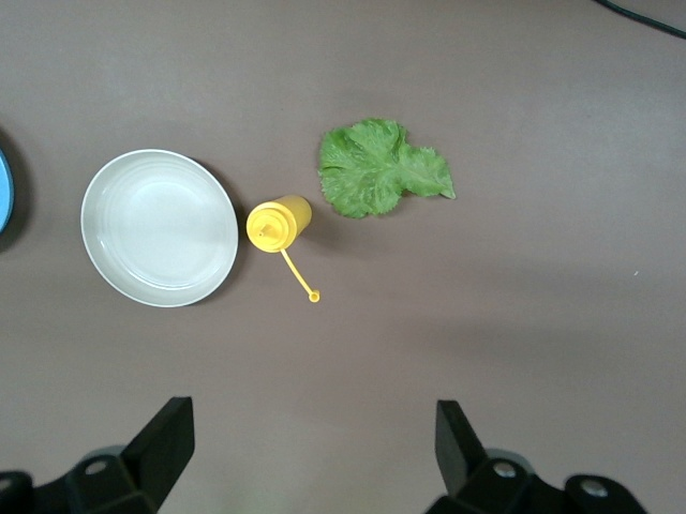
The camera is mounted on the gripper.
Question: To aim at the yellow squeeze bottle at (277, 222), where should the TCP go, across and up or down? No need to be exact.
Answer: left: 0.05 m and up: 0.07 m

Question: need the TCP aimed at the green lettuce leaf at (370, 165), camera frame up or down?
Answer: up

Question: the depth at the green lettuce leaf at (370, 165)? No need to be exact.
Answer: about 0.50 m

